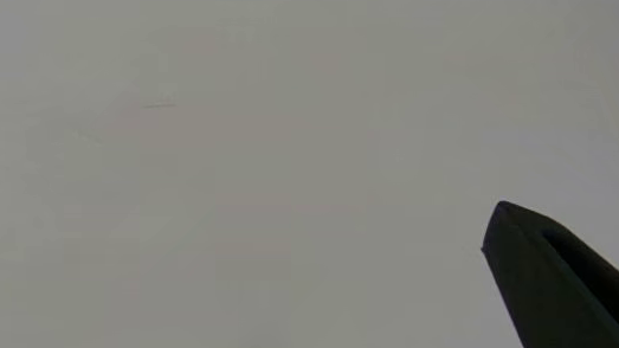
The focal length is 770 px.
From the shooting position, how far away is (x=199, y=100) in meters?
0.332

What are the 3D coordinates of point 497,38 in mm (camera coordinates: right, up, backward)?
(89, 65, -414)

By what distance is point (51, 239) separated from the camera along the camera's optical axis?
253 mm

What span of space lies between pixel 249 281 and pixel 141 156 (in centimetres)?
7.5

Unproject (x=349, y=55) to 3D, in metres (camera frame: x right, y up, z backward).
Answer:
(0.017, 0.055, -0.381)

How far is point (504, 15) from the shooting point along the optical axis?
17.10 inches

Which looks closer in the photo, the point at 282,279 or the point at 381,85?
the point at 282,279

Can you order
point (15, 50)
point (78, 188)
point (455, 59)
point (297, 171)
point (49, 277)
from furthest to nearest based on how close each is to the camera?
point (455, 59) → point (15, 50) → point (297, 171) → point (78, 188) → point (49, 277)

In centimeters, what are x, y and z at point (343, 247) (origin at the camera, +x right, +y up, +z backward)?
(1.1, -2.7, -27.6)

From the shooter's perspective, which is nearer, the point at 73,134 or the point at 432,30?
the point at 73,134

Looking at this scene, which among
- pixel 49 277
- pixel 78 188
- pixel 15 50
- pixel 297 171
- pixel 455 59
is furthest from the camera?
pixel 455 59

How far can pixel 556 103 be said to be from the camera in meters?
0.374

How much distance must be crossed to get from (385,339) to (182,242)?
75 mm

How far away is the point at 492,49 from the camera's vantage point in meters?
0.405

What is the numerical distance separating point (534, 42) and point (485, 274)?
0.177m

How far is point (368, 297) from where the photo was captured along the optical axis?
260 millimetres

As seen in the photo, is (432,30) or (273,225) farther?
(432,30)

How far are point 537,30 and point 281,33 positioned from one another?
13.4 centimetres

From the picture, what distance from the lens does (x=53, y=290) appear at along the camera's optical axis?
0.235m

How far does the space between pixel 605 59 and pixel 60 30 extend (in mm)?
263

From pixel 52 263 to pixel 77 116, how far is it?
0.277ft

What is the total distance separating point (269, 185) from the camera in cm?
29.5

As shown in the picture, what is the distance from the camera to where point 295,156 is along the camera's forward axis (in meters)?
0.313
